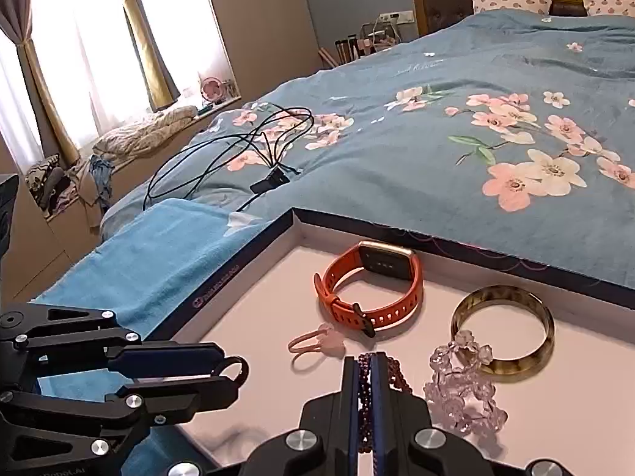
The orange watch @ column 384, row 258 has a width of 6.6 centimeters.
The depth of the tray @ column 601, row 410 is 15.7 centimeters.
